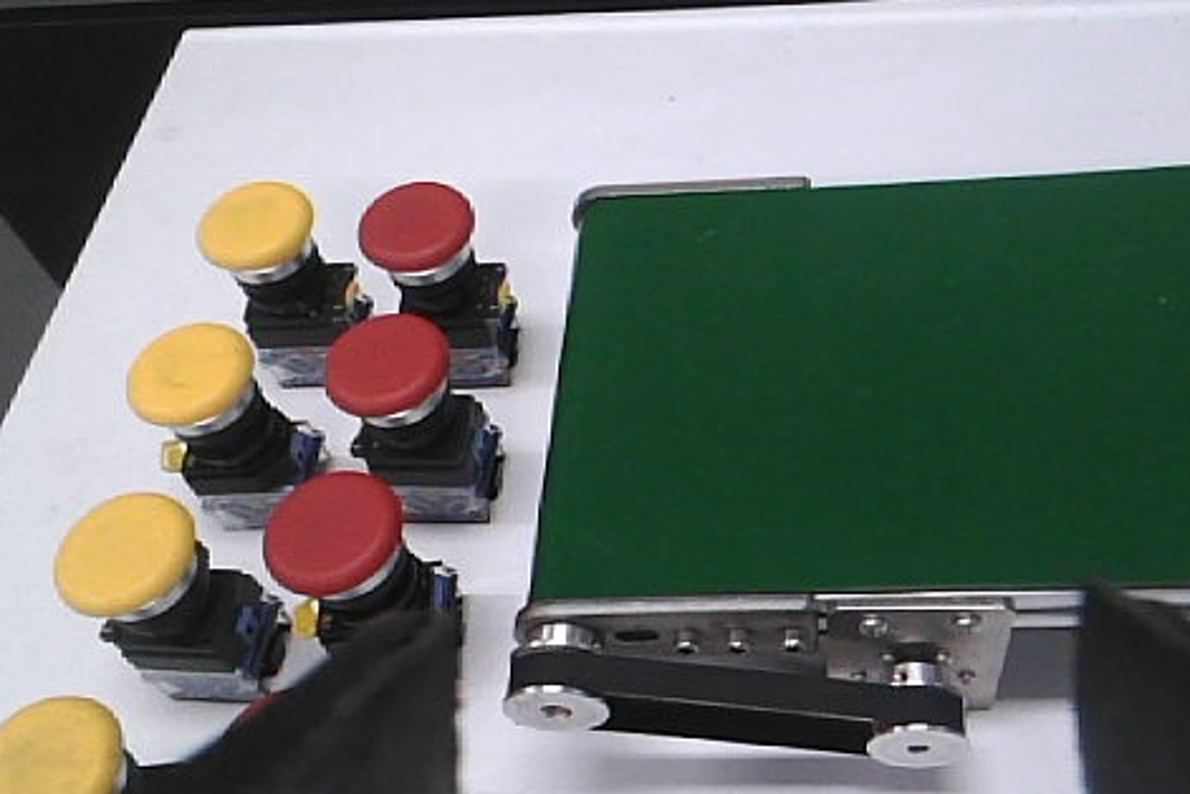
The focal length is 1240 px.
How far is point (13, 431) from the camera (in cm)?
46.8
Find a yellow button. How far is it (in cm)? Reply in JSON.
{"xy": [46, 769], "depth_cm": 30.7}
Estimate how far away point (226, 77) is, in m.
0.576
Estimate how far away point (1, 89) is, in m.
0.658
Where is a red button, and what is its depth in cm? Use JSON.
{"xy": [418, 226], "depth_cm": 40.7}
